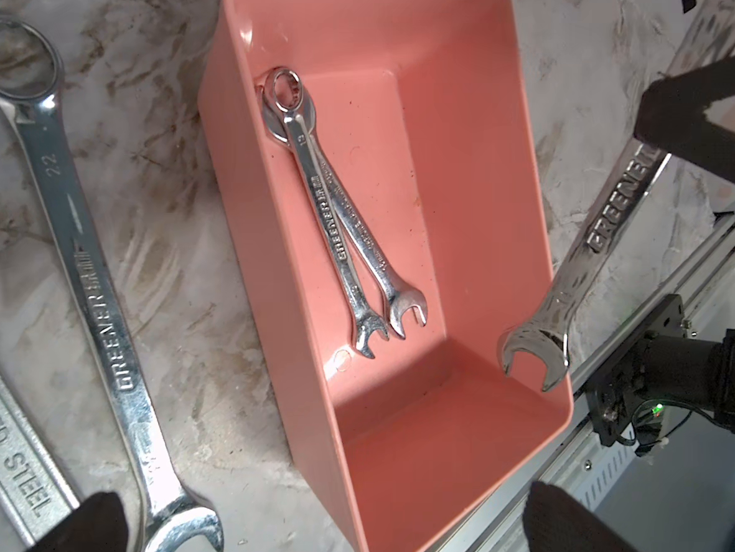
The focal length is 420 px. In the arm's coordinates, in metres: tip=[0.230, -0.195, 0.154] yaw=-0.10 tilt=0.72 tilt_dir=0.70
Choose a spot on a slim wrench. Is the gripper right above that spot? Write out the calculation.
Slim wrench: pixel (297, 115)
Spot straight below the gripper: (182, 380)
Error right in the picture ≈ 0.056 m
Error up in the picture ≈ 0.133 m
Picture right, in the arm's axes = (cos(yaw), sin(yaw)) = (cos(-0.10), sin(-0.10)) = (0.995, -0.100)
Picture up, in the arm's axes = (-sin(yaw), cos(yaw)) = (0.100, 0.995)
Move = error right × picture right + error up × picture up = 0.056 × (0.995, -0.100) + 0.133 × (0.100, 0.995) = (0.069, 0.127) m
Target = tip + move = (0.230, -0.195) + (0.069, 0.127) = (0.299, -0.068) m
Distance to move = √(0.069² + 0.127²) = 0.145 m
Lined up (within 0.02 m)? 0.145 ≥ 0.02, so no
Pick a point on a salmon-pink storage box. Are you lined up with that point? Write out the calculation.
Salmon-pink storage box: pixel (414, 427)
Spot straight below the gripper: (182, 380)
Error right in the picture ≈ 0.140 m
Error up in the picture ≈ -0.040 m
Picture right, in the arm's axes = (cos(yaw), sin(yaw)) = (cos(-0.10), sin(-0.10)) = (0.995, -0.100)
Picture up, in the arm's axes = (-sin(yaw), cos(yaw)) = (0.100, 0.995)
Move = error right × picture right + error up × picture up = 0.140 × (0.995, -0.100) + (-0.040) × (0.100, 0.995) = (0.135, -0.054) m
Target = tip + move = (0.230, -0.195) + (0.135, -0.054) = (0.365, -0.249) m
Distance to move = √(0.135² + (-0.054)²) = 0.145 m
Lined up (within 0.02 m)? 0.145 ≥ 0.02, so no
